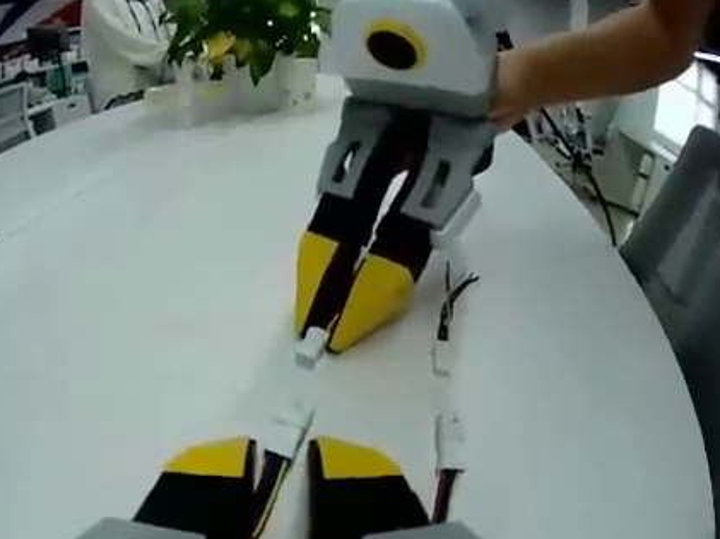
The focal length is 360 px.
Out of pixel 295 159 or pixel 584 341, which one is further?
pixel 295 159

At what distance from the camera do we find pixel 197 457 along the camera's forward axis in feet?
0.279

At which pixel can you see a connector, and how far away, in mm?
(289, 428), 129 mm

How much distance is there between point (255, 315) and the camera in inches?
7.14

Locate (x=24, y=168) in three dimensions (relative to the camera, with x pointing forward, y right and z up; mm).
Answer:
(393, -555, 179)

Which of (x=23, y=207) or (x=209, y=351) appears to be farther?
(x=23, y=207)

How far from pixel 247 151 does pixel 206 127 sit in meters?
0.199

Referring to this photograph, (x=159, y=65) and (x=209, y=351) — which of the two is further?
(x=159, y=65)

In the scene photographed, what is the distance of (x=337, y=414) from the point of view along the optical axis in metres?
0.138

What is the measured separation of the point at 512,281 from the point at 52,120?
11.617 ft

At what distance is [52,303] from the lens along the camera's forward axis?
0.530 ft

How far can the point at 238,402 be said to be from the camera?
0.136 m

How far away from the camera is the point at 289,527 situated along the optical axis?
96mm

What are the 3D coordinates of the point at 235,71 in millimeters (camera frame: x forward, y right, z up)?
(559, -213, 366)

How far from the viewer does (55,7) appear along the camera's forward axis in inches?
121.99

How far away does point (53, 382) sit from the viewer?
0.390ft

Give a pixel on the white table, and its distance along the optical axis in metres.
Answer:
(52, 360), 0.129 metres

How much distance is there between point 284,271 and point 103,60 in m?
1.548

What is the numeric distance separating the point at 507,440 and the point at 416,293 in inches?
4.04
